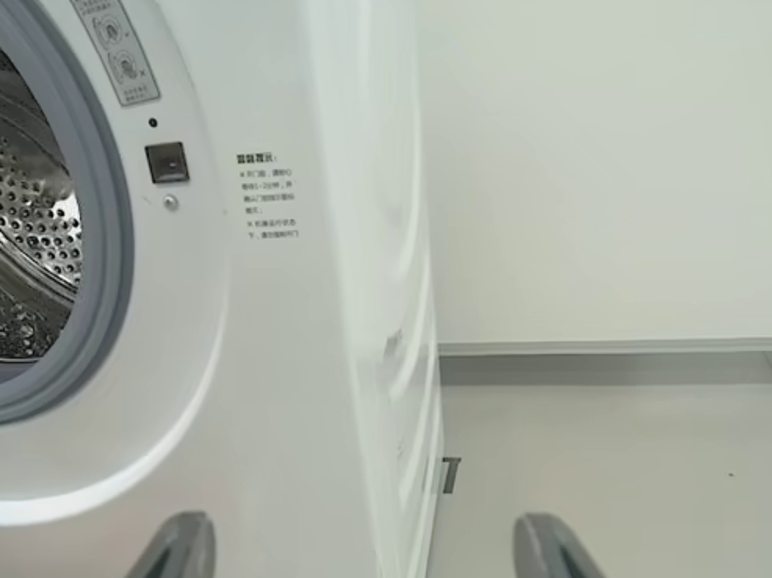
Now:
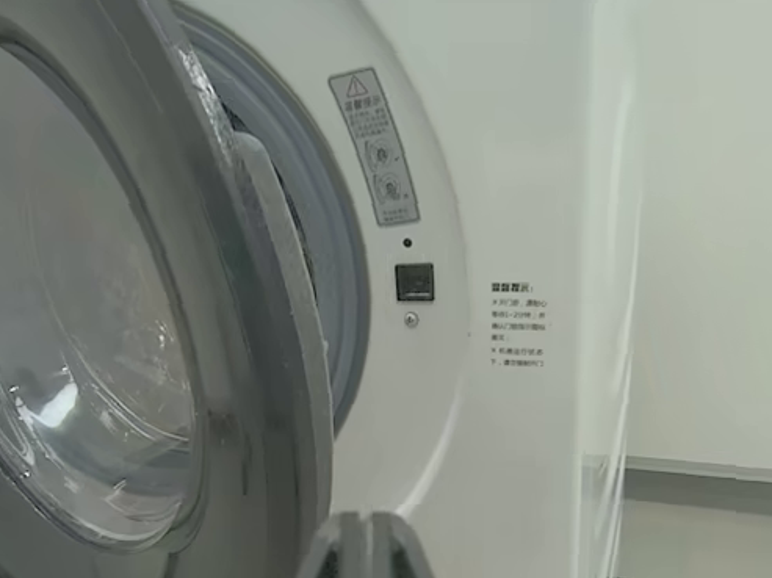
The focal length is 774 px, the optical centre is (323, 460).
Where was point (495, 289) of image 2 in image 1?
[241, 161]
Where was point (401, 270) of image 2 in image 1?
[152, 151]
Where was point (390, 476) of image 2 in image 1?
[175, 376]
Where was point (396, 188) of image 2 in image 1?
[132, 66]
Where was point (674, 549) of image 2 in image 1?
[498, 426]
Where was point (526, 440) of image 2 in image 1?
[296, 313]
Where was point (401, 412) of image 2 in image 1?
[179, 300]
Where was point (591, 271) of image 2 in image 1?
[329, 137]
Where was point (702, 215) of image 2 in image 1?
[490, 99]
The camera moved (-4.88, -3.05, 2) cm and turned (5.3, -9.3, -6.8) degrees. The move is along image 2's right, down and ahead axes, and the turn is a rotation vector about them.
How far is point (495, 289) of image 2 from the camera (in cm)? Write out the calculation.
In image 1: (241, 161)
Lens distortion: small
Without the rotation = (241, 161) rotated by (-5.3, 9.3, 6.8) degrees = (398, 241)
Disparity in x = 398 - 495 = -97 px
Pixels from centre = 398 - 323 = 75 px
Depth = (focal length * move right - pixels from centre * move ahead) / disparity = (774 * (-4.88) - 75 * 2) / (-97) = (-3777.12 - 150) / (-97) = -3927.12 / (-97) = 40.5 cm
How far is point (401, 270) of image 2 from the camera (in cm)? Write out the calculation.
In image 1: (152, 151)
Lens distortion: small
Without the rotation = (152, 151) rotated by (-5.3, 9.3, 6.8) degrees = (315, 226)
Disparity in x = 315 - 401 = -86 px
Pixels from centre = 315 - 323 = -8 px
Depth = (focal length * move right - pixels from centre * move ahead) / disparity = (774 * (-4.88) - (-8) * 2) / (-86) = (-3777.12 - (-16)) / (-86) = -3761.12 / (-86) = 43.7 cm
